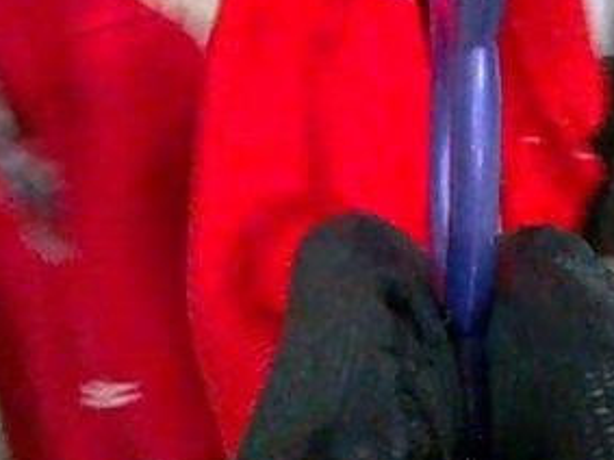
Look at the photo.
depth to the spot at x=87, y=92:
28.3 centimeters
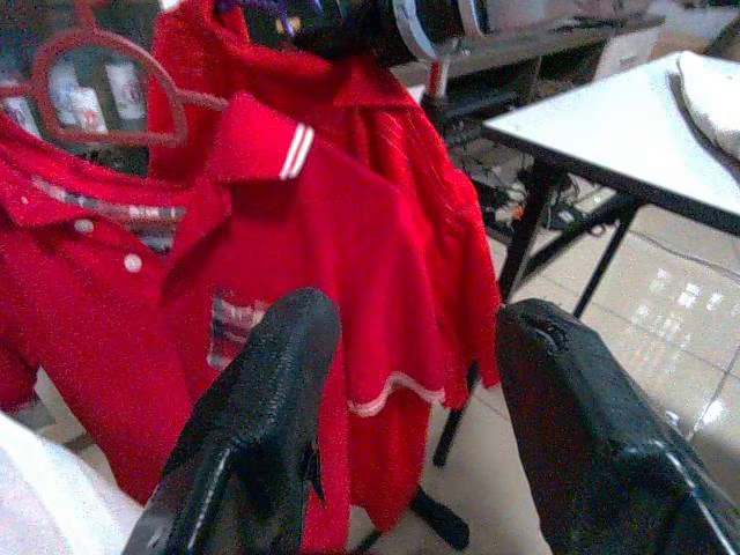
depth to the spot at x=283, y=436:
6.3 centimeters
